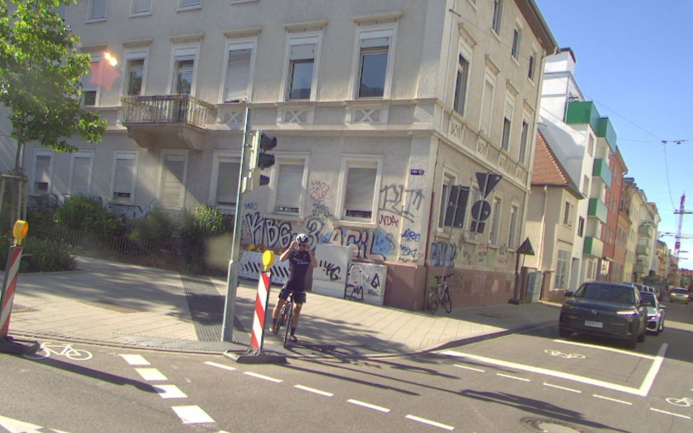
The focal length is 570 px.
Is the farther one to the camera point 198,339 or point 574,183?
point 574,183

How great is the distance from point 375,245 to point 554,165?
2261 centimetres

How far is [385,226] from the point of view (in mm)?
17603

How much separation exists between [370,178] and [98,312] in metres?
10.3

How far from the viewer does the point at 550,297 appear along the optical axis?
113 feet

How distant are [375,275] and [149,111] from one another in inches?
397

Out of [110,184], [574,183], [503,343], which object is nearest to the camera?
[503,343]

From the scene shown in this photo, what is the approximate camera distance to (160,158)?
71.0 feet

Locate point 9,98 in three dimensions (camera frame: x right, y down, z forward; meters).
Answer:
(-7.82, -2.65, 12.88)

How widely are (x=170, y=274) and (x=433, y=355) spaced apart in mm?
9838

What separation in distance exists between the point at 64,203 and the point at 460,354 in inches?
768

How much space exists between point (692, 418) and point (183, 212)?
16857 mm

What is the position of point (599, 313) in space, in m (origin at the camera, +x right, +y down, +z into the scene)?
(6.49, 2.44, 15.41)

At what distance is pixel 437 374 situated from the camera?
28.1 ft

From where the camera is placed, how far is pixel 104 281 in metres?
13.5

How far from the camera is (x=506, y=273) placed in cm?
2586

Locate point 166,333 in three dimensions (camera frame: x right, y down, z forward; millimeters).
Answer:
(-2795, 1746, 8607)

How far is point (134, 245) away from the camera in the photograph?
21027 millimetres

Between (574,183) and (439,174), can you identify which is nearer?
(439,174)

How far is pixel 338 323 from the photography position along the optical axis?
1237 centimetres

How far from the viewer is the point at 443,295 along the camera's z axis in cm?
1751

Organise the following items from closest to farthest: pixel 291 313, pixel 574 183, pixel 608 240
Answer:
pixel 291 313 → pixel 574 183 → pixel 608 240
